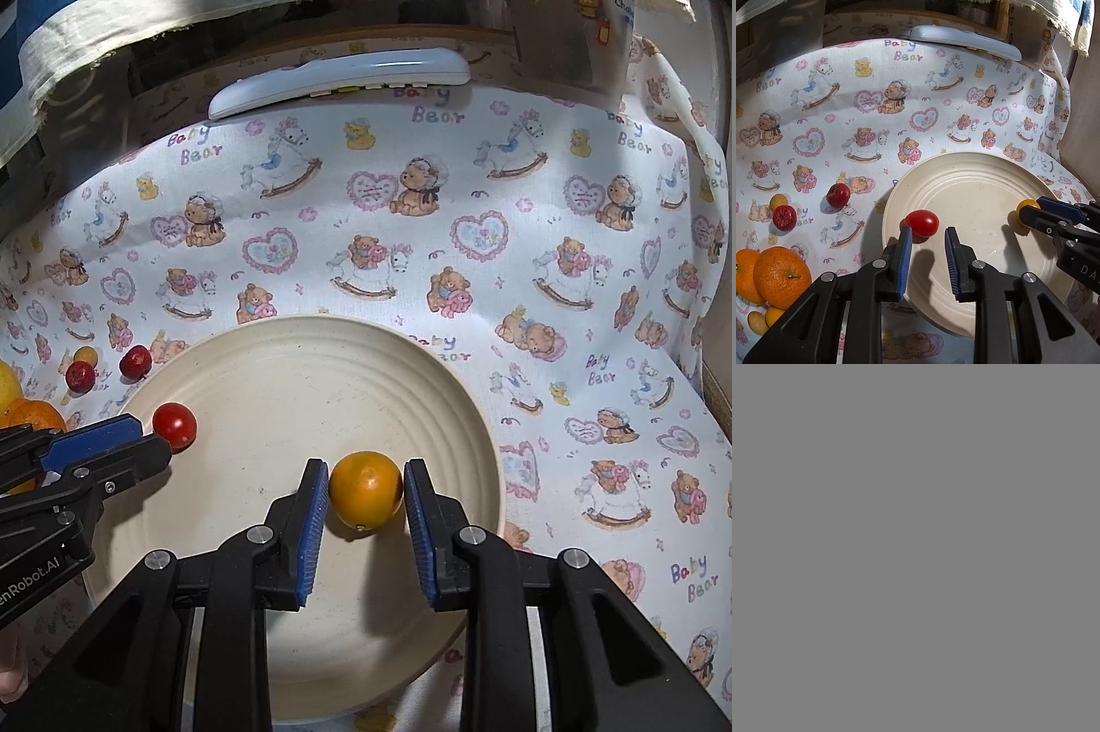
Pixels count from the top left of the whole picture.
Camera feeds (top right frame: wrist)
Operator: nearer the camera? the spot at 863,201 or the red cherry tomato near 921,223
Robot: The red cherry tomato near 921,223
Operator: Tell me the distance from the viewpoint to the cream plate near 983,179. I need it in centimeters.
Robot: 19.4 centimeters
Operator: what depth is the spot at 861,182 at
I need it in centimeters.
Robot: 18.7 centimeters
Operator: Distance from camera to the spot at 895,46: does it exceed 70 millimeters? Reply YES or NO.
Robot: YES
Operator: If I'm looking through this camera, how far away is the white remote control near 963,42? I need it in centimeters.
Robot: 12.8 centimeters
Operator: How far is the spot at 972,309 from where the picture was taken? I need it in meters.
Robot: 0.099 meters
